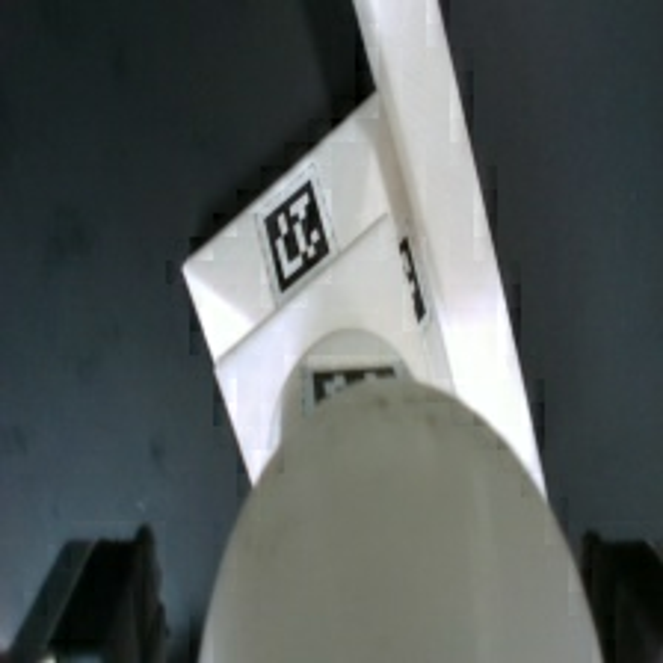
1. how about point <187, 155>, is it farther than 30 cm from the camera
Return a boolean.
False
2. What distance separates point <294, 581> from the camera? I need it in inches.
It's 2.4 in away.
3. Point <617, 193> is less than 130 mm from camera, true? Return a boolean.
False
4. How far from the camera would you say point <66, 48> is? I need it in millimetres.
174 mm from the camera.
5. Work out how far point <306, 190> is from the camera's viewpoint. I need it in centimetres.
It's roughly 17.5 cm from the lens.
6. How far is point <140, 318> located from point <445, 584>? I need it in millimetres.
Looks like 161 mm.
